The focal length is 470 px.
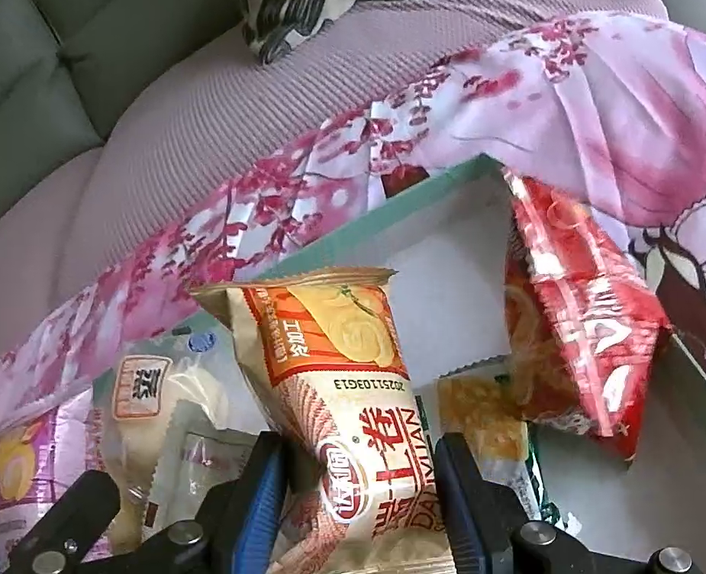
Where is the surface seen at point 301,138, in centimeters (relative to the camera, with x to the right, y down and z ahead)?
(-4.1, -11.8, 35.9)

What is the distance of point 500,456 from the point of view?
12.8 centimetres

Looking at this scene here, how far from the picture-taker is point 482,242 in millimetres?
215

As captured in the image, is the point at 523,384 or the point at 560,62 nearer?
the point at 523,384

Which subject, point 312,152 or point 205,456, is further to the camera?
point 312,152

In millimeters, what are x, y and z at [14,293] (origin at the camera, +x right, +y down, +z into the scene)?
(-465, 0, 525)

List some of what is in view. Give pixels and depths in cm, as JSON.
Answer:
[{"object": "orange swiss-roll packet", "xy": [347, 430], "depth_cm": 10.2}]

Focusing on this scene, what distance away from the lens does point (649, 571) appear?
0.061 metres

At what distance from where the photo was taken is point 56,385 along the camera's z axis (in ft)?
0.999

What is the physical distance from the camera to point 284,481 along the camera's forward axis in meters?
0.108

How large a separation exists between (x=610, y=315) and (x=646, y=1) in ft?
1.650

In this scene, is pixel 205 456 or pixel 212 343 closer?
pixel 205 456

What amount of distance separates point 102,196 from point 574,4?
1.837ft

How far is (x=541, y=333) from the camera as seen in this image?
11.1cm

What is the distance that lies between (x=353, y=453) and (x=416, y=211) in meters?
0.148

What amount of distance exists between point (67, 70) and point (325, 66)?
731 millimetres

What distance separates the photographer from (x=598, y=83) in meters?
0.255

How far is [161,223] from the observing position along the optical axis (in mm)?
389
